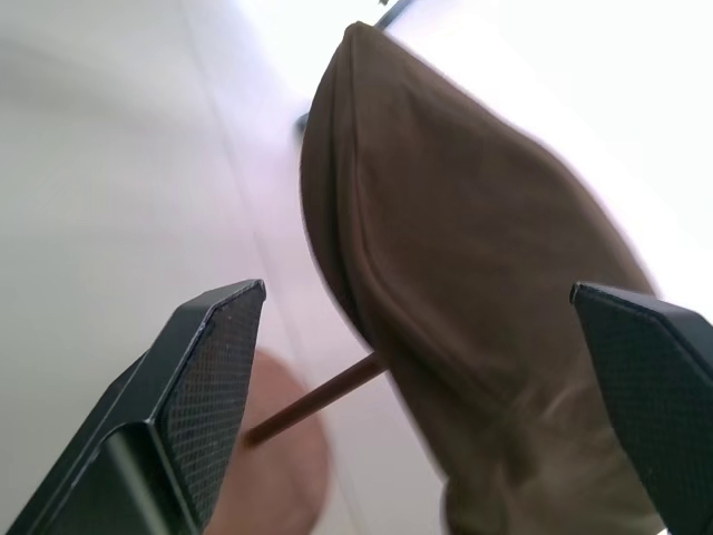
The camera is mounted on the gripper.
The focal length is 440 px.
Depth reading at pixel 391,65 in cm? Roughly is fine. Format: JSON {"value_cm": 16}
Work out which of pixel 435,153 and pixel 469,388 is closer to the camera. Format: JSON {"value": "pixel 469,388"}
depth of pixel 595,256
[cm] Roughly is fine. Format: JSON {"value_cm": 15}
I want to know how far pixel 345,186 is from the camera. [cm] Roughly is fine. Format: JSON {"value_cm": 14}
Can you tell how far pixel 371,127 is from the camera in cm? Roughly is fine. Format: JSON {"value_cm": 15}
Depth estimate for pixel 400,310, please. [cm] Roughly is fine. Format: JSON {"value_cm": 13}
